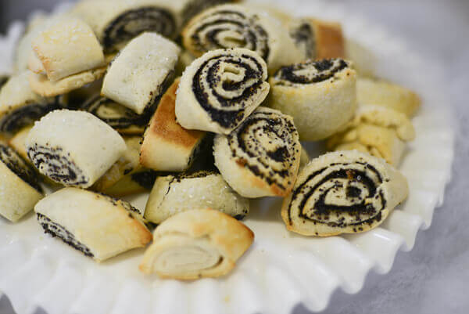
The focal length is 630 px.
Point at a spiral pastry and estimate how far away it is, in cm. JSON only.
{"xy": [342, 194], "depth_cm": 22.5}
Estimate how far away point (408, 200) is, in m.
0.242
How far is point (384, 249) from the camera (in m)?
0.221
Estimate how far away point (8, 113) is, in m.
0.252
